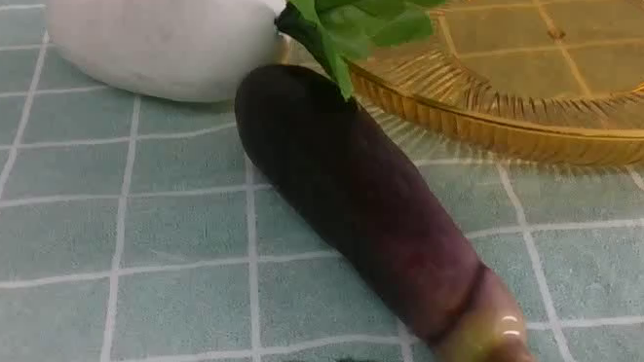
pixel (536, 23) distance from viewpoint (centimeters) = 41.0
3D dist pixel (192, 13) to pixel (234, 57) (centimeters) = 2.2
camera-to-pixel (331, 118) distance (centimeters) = 29.7
